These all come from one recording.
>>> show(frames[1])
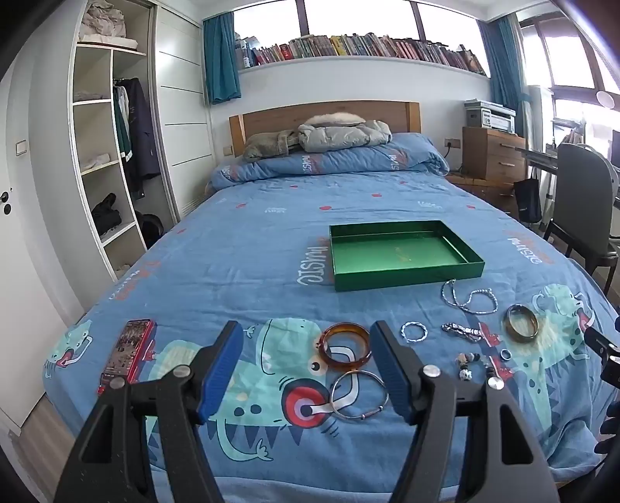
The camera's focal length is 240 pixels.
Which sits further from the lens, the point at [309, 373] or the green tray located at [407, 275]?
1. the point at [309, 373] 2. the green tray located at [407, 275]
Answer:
2
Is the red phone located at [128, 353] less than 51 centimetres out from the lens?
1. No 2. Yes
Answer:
2
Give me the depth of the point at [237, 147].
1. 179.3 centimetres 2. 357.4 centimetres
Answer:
1
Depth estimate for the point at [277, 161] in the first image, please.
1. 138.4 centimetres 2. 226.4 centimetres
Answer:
1
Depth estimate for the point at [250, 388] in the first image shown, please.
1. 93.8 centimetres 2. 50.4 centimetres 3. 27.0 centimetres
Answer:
3
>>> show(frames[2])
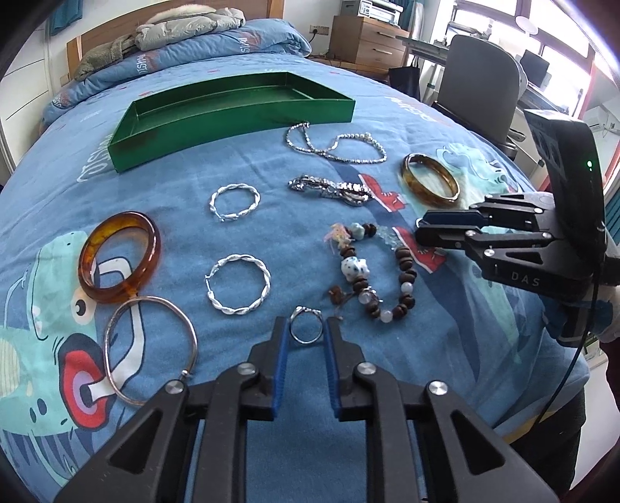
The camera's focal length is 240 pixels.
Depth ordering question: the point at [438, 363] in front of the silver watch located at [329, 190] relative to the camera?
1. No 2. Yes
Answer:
2
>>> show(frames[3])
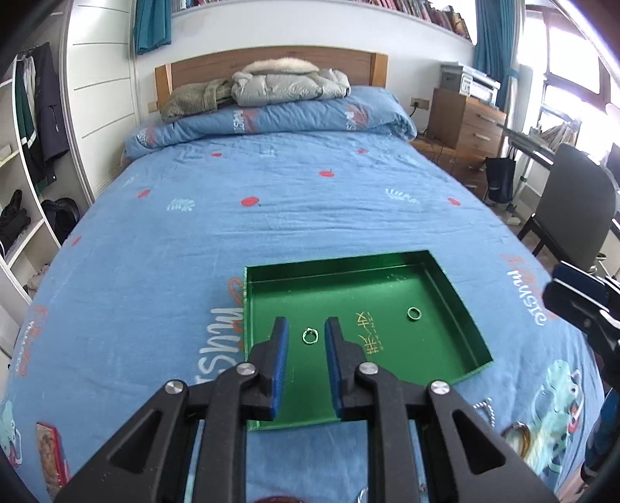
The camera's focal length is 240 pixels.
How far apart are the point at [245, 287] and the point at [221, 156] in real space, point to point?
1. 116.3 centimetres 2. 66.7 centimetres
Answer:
2
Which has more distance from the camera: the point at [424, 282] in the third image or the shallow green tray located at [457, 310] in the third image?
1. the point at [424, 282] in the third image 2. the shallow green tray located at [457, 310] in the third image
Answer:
1
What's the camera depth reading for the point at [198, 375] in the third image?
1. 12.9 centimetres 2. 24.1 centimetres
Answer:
2
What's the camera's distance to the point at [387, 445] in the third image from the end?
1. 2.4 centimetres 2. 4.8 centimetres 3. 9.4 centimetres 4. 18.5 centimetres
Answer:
4
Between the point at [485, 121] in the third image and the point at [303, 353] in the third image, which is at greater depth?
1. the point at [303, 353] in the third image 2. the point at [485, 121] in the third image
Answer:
2
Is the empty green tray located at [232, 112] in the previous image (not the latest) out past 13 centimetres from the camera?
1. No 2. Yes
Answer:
2
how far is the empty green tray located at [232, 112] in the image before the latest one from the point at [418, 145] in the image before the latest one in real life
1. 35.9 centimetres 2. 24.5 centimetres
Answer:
2
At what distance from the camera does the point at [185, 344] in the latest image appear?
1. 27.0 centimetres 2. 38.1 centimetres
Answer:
1
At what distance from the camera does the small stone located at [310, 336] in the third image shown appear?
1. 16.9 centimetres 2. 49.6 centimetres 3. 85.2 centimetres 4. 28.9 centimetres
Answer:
4
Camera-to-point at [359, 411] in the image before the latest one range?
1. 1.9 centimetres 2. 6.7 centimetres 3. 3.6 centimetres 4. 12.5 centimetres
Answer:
2
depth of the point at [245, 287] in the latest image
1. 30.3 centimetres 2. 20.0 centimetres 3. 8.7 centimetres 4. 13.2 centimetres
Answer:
1
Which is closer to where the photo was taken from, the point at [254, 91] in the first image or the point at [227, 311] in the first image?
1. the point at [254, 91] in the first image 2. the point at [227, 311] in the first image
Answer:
2
